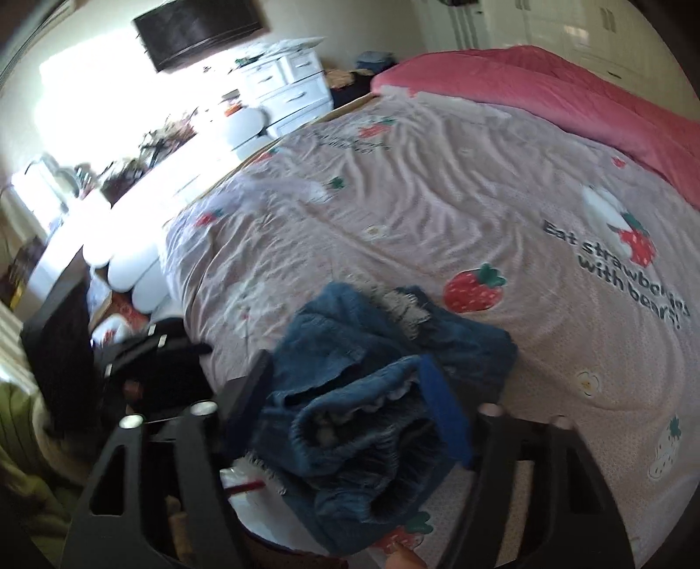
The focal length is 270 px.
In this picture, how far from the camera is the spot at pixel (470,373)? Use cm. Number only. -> 17.4
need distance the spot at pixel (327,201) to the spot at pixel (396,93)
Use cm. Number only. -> 58.3
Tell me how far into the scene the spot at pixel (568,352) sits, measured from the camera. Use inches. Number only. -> 7.0
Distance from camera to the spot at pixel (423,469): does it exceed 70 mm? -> yes
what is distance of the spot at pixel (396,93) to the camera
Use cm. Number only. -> 68.5
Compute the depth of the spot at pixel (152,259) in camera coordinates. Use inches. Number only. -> 44.6
